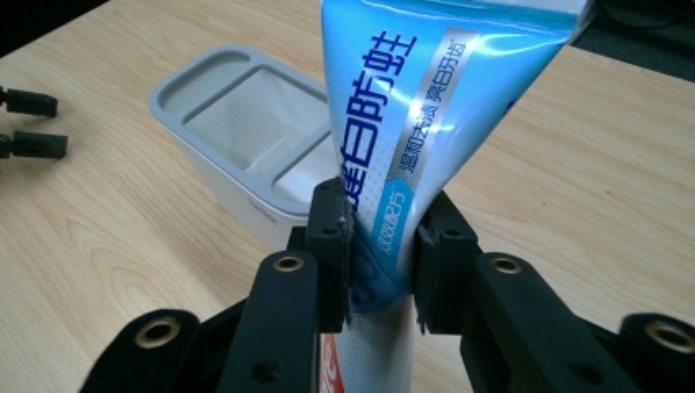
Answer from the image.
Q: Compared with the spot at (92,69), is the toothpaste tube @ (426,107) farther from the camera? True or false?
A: false
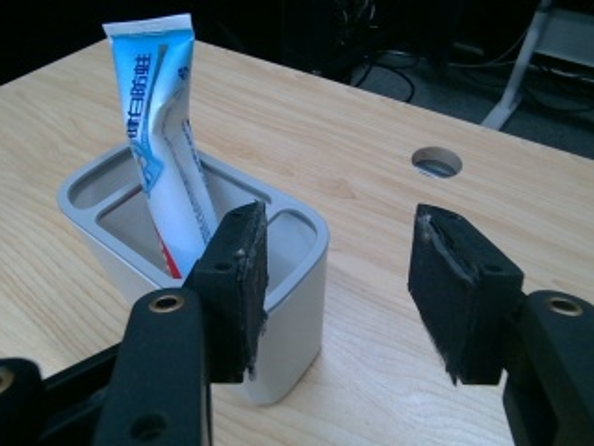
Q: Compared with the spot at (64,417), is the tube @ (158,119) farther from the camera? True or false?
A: true
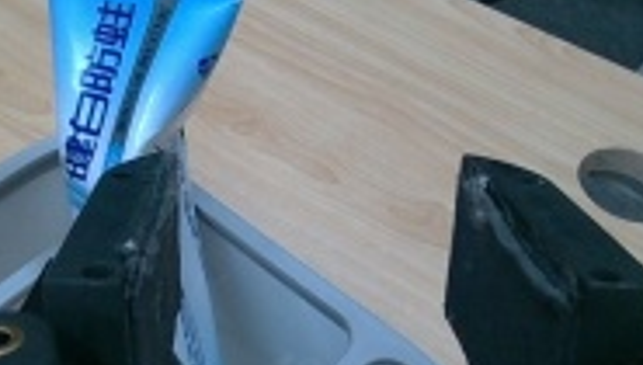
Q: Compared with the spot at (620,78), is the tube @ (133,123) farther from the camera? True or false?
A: false
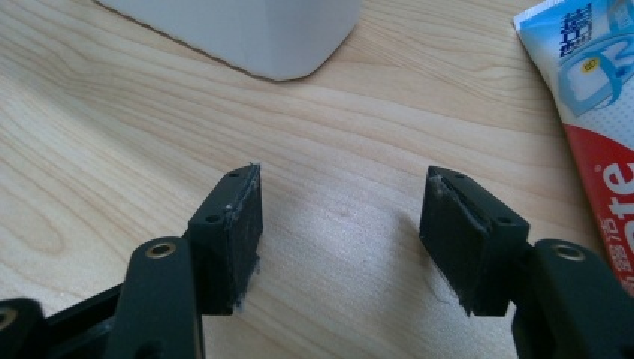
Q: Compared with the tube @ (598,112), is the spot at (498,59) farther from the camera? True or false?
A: true
